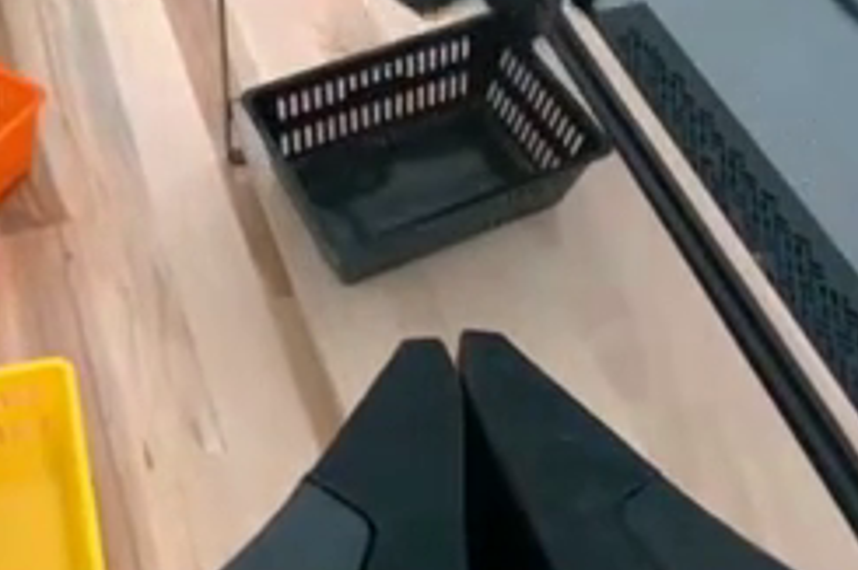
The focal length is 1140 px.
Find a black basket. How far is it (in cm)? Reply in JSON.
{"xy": [414, 134], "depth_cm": 64.2}
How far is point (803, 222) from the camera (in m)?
1.016
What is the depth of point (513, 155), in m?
0.632
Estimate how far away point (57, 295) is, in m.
0.612
